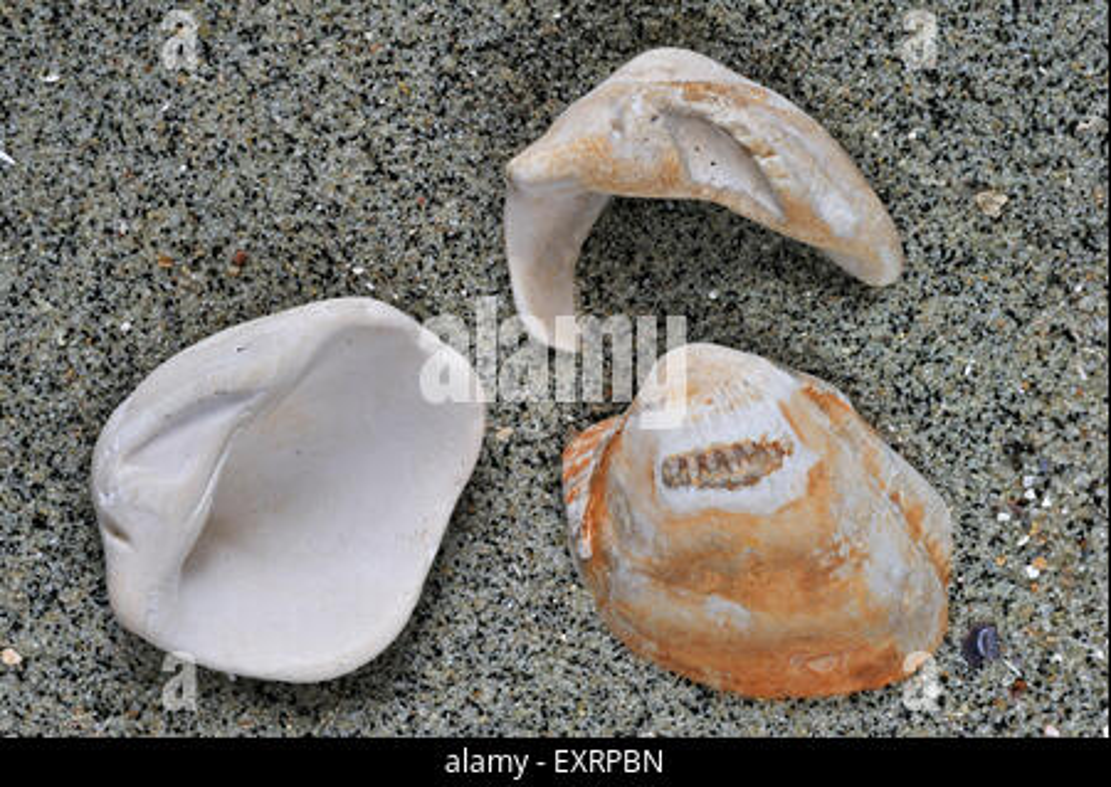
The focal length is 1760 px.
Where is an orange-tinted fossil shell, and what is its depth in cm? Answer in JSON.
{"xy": [756, 534], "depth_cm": 19.3}
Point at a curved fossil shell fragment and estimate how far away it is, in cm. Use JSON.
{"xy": [685, 159], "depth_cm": 19.3}
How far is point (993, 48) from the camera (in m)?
0.20
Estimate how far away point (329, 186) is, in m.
0.20
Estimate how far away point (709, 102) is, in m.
0.19
